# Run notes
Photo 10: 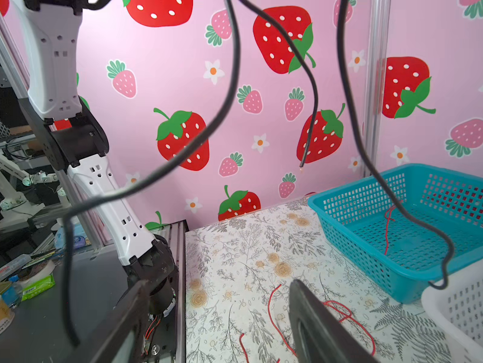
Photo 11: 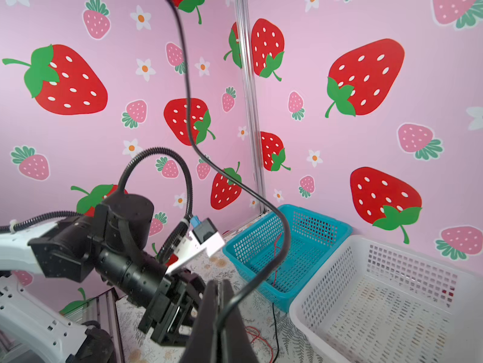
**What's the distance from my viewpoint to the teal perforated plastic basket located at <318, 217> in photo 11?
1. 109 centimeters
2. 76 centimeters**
2. 76 centimeters

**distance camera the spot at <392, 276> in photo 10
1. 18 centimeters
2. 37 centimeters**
2. 37 centimeters

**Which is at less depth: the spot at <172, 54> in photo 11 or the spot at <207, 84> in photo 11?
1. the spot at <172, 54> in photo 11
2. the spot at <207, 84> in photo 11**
1. the spot at <172, 54> in photo 11

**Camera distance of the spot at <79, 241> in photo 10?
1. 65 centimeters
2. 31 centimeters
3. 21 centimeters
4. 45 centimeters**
1. 65 centimeters

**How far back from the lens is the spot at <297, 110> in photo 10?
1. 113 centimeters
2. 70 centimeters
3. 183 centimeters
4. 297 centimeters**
2. 70 centimeters

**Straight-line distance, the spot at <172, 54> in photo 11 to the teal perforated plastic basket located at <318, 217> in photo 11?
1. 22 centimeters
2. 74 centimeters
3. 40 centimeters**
2. 74 centimeters

